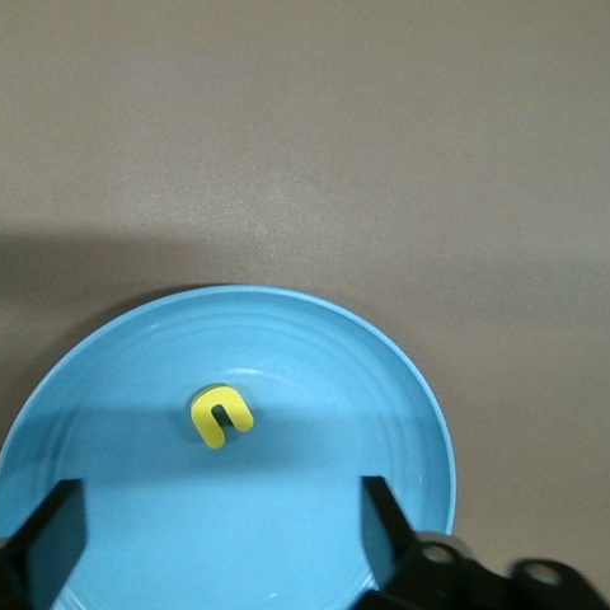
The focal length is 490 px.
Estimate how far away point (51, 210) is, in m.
0.202
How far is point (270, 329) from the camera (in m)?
0.214
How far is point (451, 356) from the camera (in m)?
0.242
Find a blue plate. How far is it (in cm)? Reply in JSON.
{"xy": [245, 524], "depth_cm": 22.7}
